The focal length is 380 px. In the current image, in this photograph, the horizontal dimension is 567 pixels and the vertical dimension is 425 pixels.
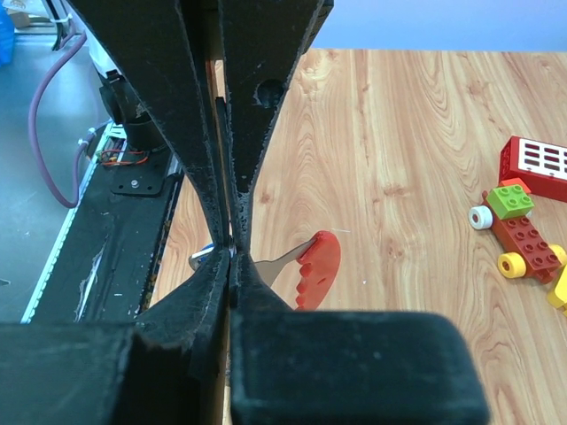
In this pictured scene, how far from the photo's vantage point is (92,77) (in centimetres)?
63.9

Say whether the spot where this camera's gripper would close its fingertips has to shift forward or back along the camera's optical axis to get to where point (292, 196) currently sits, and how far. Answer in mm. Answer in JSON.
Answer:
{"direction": "forward", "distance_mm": 356}

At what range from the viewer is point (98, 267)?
434mm

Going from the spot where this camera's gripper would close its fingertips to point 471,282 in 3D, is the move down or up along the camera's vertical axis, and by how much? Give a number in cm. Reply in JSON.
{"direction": "down", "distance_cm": 6.0}

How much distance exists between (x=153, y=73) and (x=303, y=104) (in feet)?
1.77

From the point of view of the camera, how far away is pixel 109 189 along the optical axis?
499 mm

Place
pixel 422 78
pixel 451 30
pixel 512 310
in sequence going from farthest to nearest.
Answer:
1. pixel 451 30
2. pixel 422 78
3. pixel 512 310

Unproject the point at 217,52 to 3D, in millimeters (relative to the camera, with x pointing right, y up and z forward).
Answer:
(-17, 40, 94)

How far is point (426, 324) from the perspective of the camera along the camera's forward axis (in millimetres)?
35

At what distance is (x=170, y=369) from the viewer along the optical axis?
0.153 ft

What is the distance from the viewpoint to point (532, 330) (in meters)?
0.41

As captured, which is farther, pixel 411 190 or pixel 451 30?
pixel 451 30

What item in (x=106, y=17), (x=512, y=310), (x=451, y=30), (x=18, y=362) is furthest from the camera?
(x=451, y=30)

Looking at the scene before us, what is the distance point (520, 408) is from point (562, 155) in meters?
0.32

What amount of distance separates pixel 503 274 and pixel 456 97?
307 mm

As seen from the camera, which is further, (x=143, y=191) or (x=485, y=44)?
(x=485, y=44)

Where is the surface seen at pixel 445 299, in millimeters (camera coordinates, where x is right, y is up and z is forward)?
(174, -94, 429)

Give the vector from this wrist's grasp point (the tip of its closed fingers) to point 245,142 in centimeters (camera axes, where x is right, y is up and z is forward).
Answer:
(0.9, 3.7, -3.8)

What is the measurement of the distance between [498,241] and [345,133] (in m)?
0.24

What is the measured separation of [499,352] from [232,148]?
400 mm

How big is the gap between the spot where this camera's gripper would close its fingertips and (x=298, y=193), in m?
0.36

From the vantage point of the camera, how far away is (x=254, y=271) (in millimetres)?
116

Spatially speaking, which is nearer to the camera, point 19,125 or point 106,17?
point 106,17

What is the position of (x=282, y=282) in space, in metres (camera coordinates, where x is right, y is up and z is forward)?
(-0.003, -0.079, 0.434)

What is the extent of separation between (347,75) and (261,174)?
25.8 centimetres

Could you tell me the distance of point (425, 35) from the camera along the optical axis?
72.2 centimetres

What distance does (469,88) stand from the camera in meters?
0.63
